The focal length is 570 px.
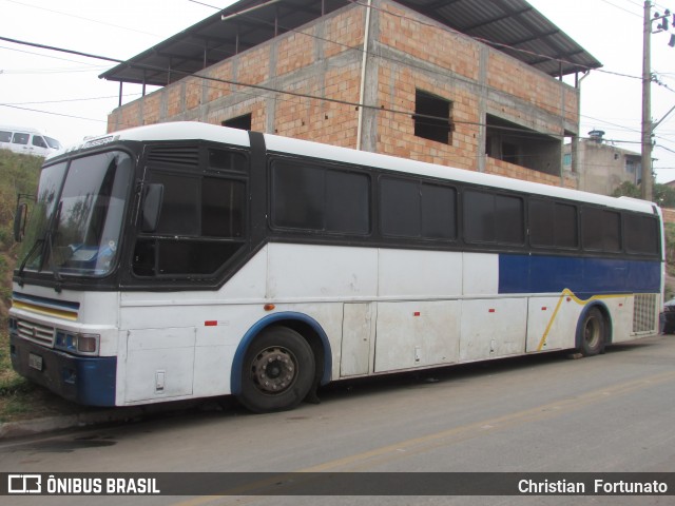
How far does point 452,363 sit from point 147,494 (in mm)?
5541

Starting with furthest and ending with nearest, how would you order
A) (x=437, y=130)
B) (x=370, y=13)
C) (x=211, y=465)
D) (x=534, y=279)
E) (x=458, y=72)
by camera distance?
(x=437, y=130) → (x=458, y=72) → (x=370, y=13) → (x=534, y=279) → (x=211, y=465)

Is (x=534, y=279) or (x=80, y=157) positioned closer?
(x=80, y=157)

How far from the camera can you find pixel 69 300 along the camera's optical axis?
569 centimetres

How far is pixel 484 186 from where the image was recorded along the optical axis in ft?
30.7

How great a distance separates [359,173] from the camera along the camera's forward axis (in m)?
7.63

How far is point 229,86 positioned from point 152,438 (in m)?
16.8

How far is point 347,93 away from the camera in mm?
15797

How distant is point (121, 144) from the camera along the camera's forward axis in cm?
590

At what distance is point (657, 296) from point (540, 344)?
4900 mm

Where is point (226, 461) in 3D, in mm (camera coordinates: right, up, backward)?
(-980, -1834, -5043)

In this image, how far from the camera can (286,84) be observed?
18.0 meters

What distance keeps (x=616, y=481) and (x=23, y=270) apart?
6.41 meters

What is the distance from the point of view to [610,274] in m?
12.0

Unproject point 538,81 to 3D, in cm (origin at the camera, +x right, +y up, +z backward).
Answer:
(767, 655, -2188)

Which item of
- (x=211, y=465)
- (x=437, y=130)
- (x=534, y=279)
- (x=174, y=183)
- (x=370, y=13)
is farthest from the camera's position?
(x=437, y=130)

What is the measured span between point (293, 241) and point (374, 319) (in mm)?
1687

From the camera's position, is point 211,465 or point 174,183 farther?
point 174,183

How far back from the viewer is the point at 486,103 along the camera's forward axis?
62.7ft

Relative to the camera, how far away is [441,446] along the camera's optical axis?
17.8ft

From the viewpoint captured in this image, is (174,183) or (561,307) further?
(561,307)

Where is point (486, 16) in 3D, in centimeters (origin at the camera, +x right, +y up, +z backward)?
(535, 849, -2055)

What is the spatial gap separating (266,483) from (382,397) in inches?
139
